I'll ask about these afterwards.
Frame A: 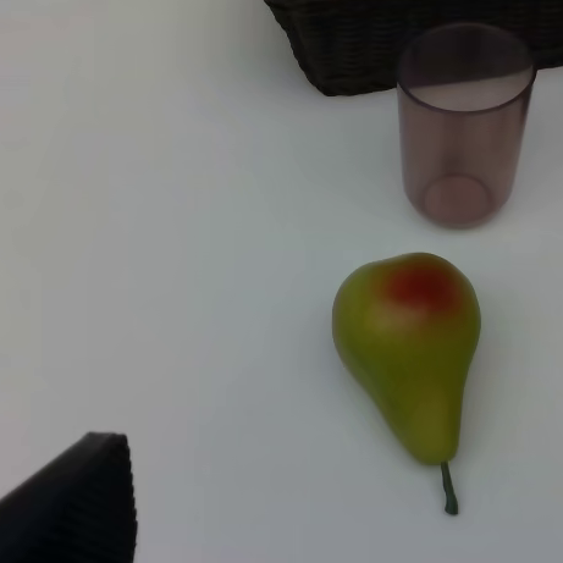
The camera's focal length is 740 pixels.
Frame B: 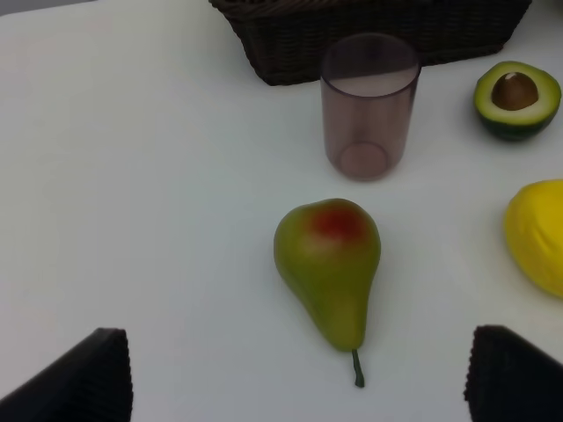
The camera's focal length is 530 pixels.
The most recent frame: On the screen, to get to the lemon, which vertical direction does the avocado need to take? down
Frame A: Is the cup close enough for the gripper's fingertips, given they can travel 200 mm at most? no
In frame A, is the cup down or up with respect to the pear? up
